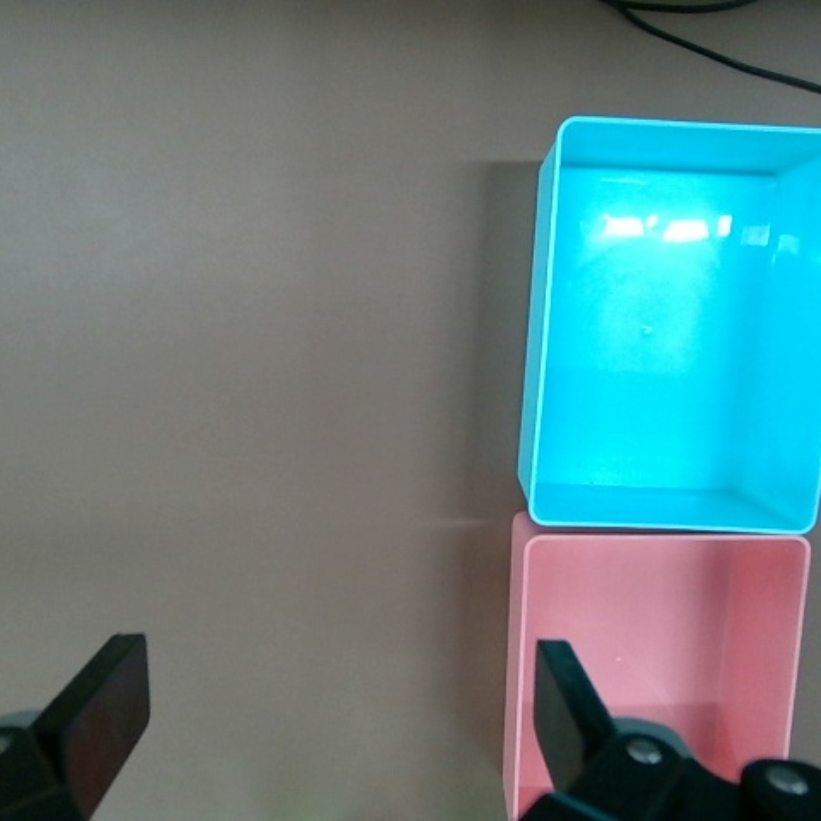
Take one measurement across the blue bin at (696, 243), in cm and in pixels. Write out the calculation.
Real size ≈ 32.6 cm
Edges: (678, 528), (707, 123)
Size in pixels = √((707 - 678)² + (528 - 123)²) = 406 px
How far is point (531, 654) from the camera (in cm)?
66.6
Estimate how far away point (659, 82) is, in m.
0.59
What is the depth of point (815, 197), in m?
0.56
